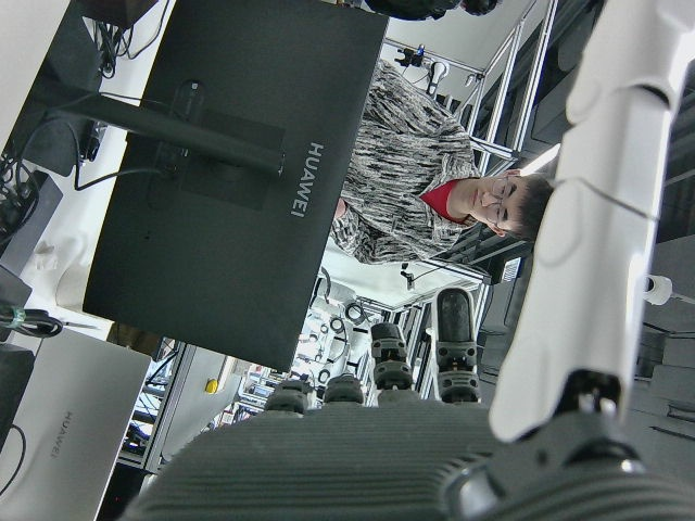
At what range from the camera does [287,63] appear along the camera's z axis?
0.723 meters

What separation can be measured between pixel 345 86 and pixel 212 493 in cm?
67.6

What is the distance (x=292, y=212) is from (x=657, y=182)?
0.606 meters

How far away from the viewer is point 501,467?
0.088 m

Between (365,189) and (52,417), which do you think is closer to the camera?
(52,417)

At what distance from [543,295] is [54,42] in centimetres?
68.0

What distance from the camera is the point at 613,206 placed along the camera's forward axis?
4.62 inches

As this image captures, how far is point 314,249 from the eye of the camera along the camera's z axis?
703mm

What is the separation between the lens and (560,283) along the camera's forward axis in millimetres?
118

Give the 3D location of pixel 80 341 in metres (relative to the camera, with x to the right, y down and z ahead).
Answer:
(-0.440, 0.127, 0.827)

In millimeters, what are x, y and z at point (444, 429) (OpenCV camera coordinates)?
(21, 37, 111)

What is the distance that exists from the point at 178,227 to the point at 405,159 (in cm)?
94.7

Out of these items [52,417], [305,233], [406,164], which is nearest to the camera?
[305,233]

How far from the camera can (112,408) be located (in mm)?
785

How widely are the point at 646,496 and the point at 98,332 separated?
44.53 inches

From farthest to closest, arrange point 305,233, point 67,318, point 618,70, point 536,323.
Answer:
1. point 67,318
2. point 305,233
3. point 618,70
4. point 536,323

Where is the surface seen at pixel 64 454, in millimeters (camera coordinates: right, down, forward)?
(-449, 301, 793)

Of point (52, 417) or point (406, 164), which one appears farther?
point (406, 164)

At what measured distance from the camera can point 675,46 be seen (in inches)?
4.98

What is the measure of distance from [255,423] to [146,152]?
2.240 feet

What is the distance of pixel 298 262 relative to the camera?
0.702 meters

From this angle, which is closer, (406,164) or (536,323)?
(536,323)

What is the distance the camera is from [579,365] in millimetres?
89
